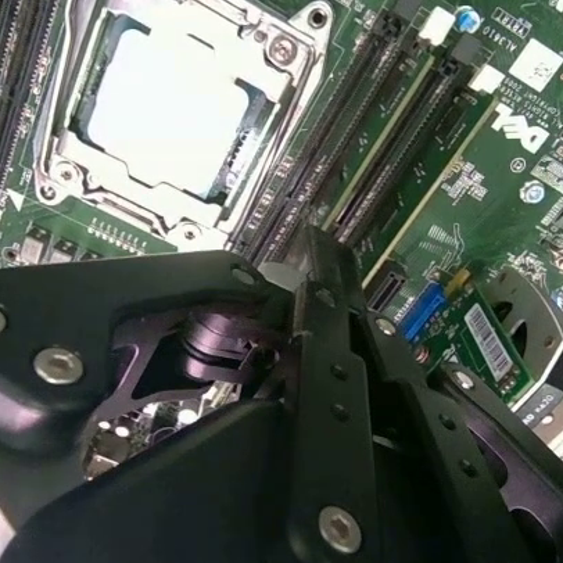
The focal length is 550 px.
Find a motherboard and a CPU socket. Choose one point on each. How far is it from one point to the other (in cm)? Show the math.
Motherboard: pixel (505, 128), depth ≈ 18.0 cm
CPU socket: pixel (185, 85), depth ≈ 16.9 cm
Offset in the image plane ≈ 10.4 cm
Depth offset = 18.0 - 16.9 = 1.1 cm
Distance = sqrt(offset in the image plane^2 + depth offset^2) = sqrt(10.4^2 + 1.1^2) = 10.5 cm
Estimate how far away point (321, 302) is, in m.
0.13
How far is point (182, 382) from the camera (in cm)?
10.9
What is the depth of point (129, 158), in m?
0.18
